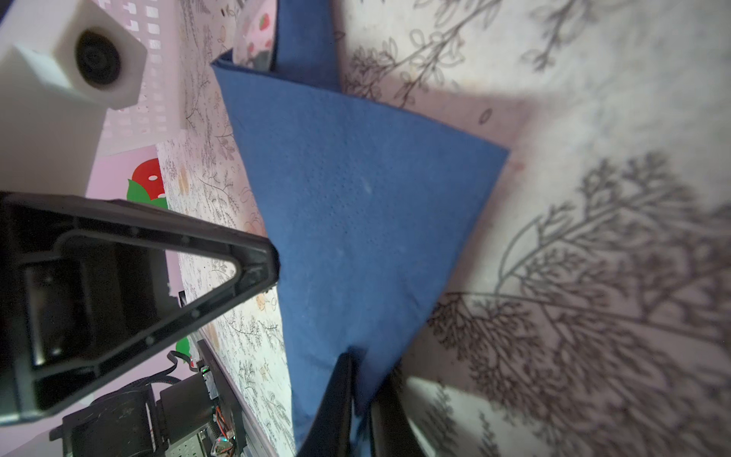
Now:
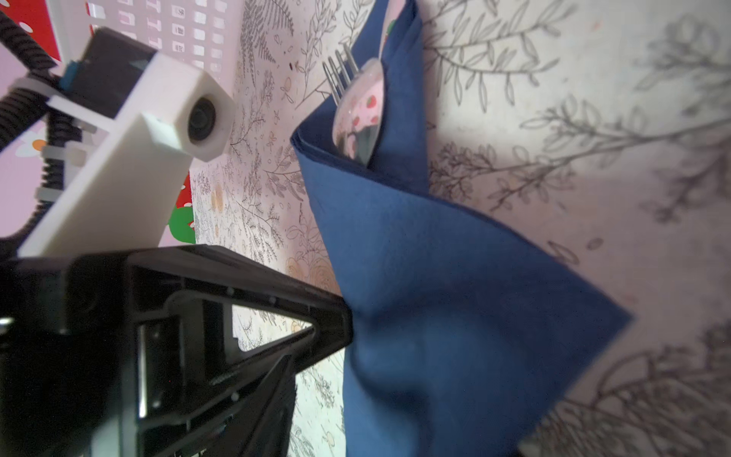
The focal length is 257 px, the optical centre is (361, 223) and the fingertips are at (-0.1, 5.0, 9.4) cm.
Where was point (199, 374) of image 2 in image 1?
[117, 323]
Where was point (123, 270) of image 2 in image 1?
[1, 210]
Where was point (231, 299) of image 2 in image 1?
[139, 240]
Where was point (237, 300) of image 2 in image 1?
[145, 240]
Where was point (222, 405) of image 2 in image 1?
[136, 348]
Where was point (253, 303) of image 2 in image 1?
[165, 244]
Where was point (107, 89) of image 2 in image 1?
out of view
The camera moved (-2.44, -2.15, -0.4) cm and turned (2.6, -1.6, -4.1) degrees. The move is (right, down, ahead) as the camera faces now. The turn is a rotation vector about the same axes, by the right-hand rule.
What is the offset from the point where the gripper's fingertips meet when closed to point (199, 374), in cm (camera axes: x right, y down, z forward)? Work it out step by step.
Same point in image 1: (117, 323)
Lens distortion: small
Without the rotation = (117, 323) rotated by (-2.6, 1.6, 4.1) degrees = (120, 316)
Shift in x = 120 − 199 = -79 px
Pixels from centre = 120 − 361 = -241 px
Depth = (focal length × move right − pixels from centre × move ahead) ÷ shift = (257 × (-2.44) − (-241) × (-0.4)) ÷ (-79) = (-627.08 − 96.4) ÷ (-79) = -723.48 ÷ (-79) = 9.2 cm
Right of the camera ≈ -5.8 cm
Down from the camera ≈ 5.1 cm
From the fingertips = (right, down, depth) − fingertips = (-5.8, 5.1, 9.2) − (-0.1, 5.0, 9.4) = (-5.7, 0.1, -0.2) cm
Would the fingertips close on that exact spot? no
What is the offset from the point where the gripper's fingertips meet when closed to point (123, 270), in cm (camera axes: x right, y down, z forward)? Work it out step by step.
Same point in image 1: (1, 210)
Lens distortion: small
Without the rotation = (1, 210) rotated by (-2.6, 1.6, 4.1) degrees = (24, 198)
Shift in x = 24 − 123 = -99 px
Pixels from centre = 24 − 361 = -337 px
Depth = (focal length × move right − pixels from centre × move ahead) ÷ shift = (257 × (-2.44) − (-337) × (-0.4)) ÷ (-99) = (-627.08 − 134.8) ÷ (-99) = -761.88 ÷ (-99) = 7.7 cm
Right of the camera = (x − centre x) × depth ÷ focal length = (123 − 361) × 7.7 ÷ 257 = -7.1 cm
Down from the camera = (y − centre y) × depth ÷ focal length = (270 − 223) × 7.7 ÷ 257 = 1.4 cm
From the fingertips = (right, down, depth) − fingertips = (-7.1, 1.4, 7.7) − (-0.1, 5.0, 9.4) = (-7.0, -3.6, -1.7) cm
Would the fingertips close on that exact spot? no
